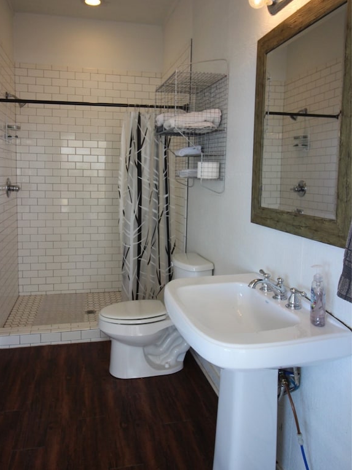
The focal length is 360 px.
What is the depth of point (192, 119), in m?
2.197
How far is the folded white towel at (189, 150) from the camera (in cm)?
235.7
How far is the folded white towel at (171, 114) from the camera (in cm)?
252.5
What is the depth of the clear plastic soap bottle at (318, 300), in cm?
117.8
